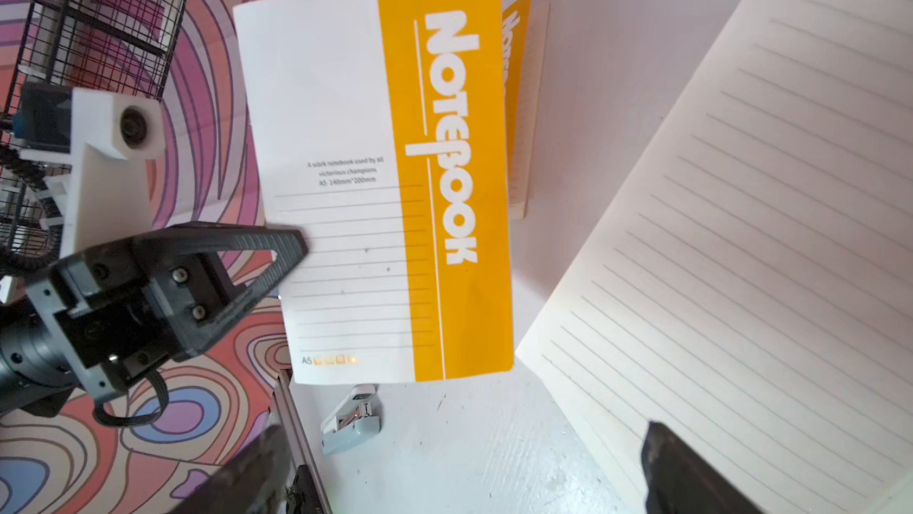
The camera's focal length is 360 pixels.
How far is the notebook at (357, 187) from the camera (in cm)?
21.0
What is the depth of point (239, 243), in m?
0.210
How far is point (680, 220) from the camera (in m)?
0.143
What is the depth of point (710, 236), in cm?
14.0
